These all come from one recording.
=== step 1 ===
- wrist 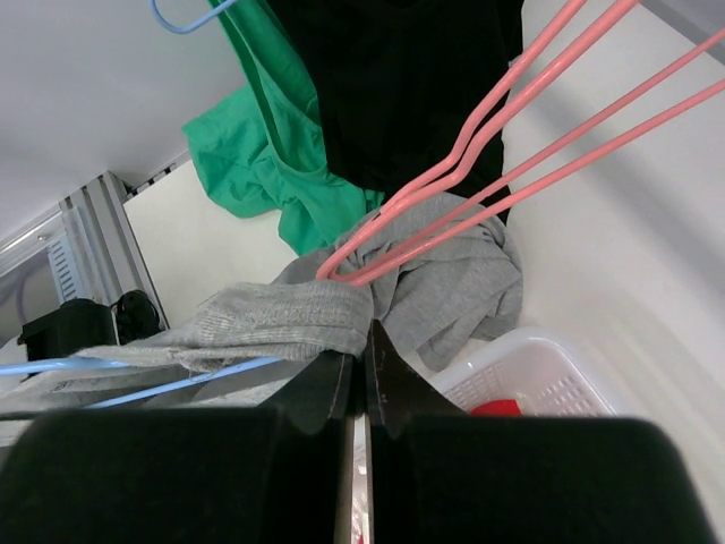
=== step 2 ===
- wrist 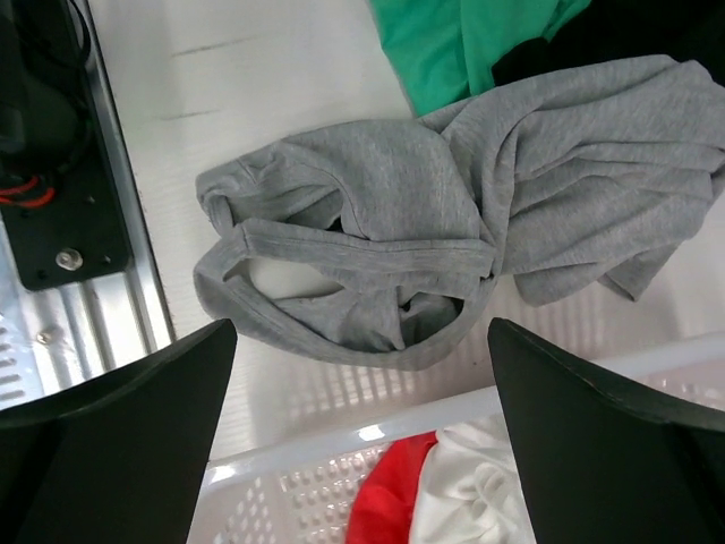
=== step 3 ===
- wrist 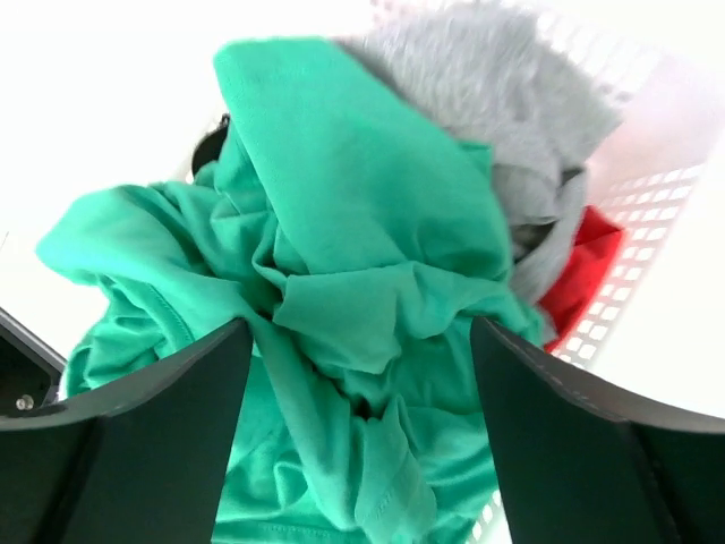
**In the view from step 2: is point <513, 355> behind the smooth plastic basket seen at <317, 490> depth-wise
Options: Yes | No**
No

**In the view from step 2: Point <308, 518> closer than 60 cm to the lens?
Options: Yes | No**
Yes

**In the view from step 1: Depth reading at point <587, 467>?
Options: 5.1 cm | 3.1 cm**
3.1 cm

